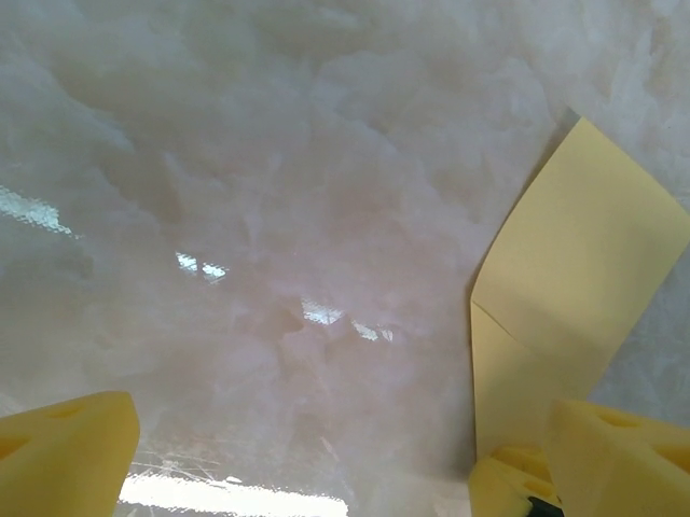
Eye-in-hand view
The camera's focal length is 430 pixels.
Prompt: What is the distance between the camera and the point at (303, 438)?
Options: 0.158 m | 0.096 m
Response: 0.158 m

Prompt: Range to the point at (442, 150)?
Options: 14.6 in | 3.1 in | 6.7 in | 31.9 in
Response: 6.7 in

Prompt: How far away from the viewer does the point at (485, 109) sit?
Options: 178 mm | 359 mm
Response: 178 mm

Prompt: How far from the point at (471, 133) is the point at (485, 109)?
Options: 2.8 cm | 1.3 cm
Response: 1.3 cm

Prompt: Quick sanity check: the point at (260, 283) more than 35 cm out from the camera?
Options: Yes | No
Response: No

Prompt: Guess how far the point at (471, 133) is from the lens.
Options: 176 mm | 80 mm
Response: 176 mm

